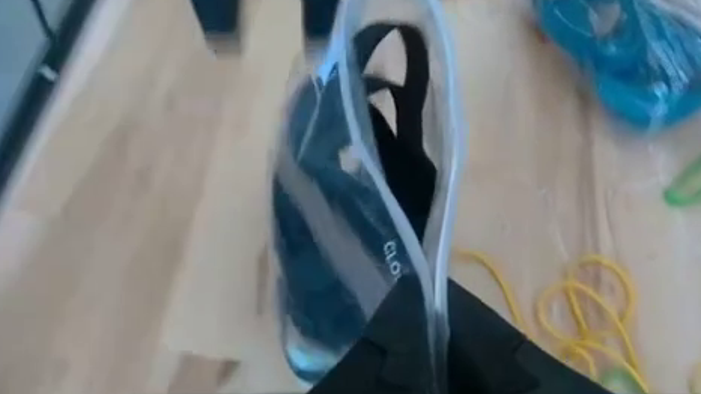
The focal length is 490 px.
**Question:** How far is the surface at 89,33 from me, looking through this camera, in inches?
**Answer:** approx. 12 in

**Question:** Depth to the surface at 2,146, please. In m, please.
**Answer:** approx. 0.27 m

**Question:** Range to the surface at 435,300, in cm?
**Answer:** approx. 9 cm

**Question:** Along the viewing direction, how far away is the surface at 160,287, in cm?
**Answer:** approx. 24 cm

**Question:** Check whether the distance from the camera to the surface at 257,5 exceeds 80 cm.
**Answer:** no

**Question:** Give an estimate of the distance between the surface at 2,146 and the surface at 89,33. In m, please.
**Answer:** approx. 0.09 m

